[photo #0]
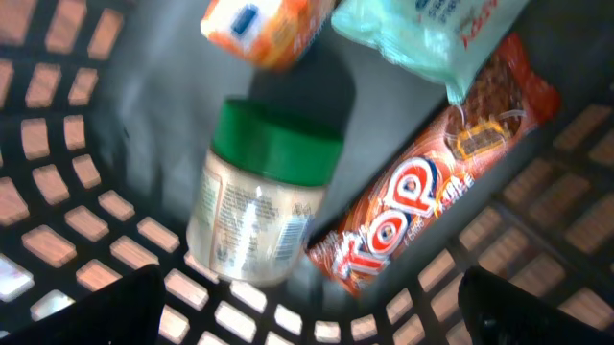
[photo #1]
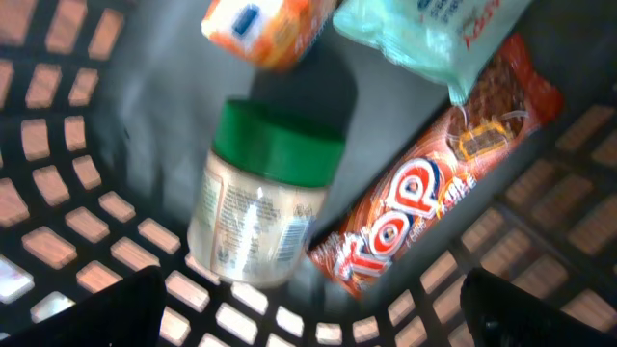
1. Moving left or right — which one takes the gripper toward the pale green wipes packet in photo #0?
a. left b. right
b. right
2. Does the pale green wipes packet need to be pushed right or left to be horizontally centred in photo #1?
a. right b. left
b. left
